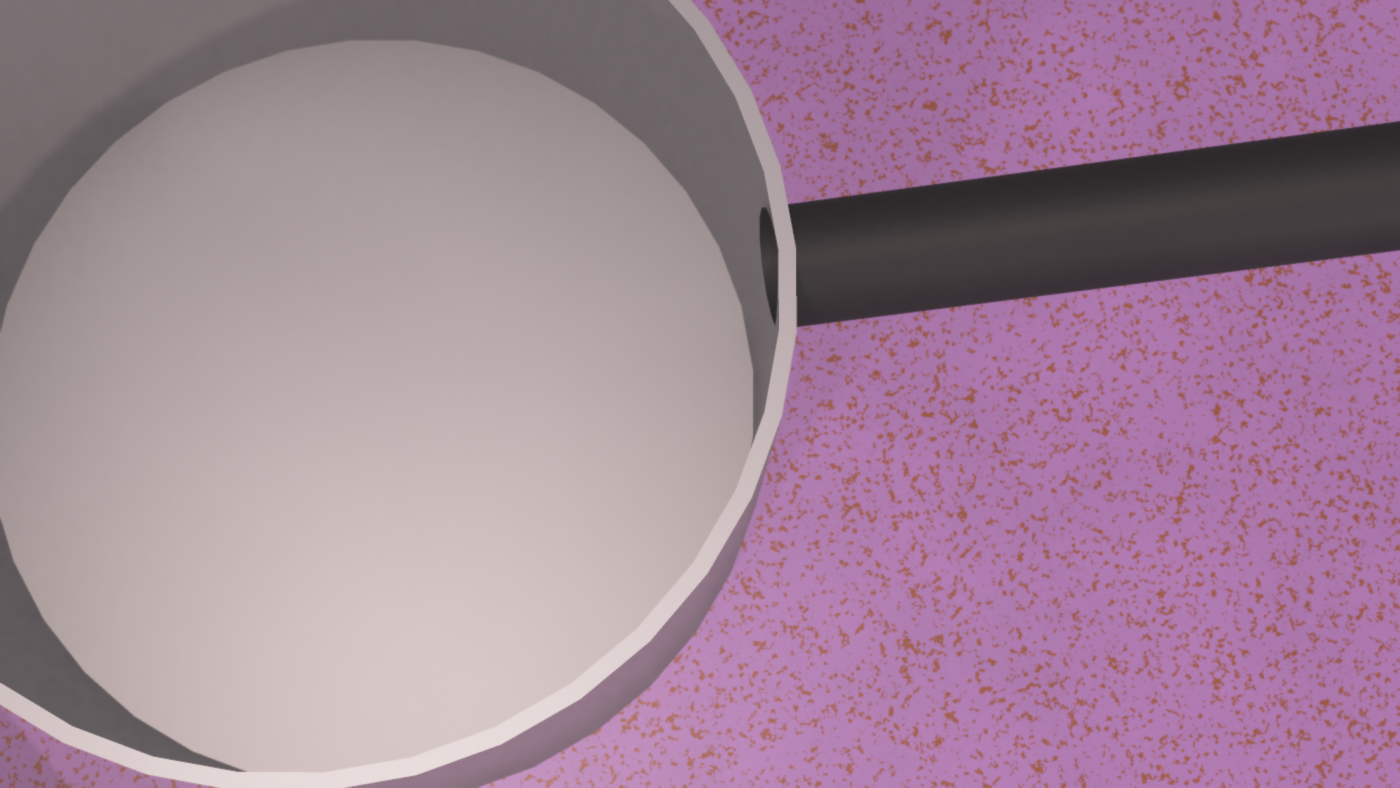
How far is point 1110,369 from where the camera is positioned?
51.0 cm

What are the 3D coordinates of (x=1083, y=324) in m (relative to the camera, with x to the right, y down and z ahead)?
(0.081, -0.015, 0.512)

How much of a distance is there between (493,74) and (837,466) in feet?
0.366

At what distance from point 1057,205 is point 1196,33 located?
0.436 feet

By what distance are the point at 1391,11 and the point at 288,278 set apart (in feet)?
0.800

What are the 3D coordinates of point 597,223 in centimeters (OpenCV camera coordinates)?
(-2.2, -3.6, 51.3)

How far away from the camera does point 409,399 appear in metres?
0.505

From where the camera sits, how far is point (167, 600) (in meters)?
0.496

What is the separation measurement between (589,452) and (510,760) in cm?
7.9

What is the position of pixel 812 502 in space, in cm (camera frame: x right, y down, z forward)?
(2.3, 2.2, 50.4)

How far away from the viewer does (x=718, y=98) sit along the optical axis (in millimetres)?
436

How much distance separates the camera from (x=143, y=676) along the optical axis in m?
0.492

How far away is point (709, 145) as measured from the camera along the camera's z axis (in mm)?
466

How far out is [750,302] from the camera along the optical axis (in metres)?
0.486

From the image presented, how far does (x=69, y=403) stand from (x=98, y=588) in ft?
0.129

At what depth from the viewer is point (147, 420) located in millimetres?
504

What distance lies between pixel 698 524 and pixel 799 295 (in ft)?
0.305

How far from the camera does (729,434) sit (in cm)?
50.3
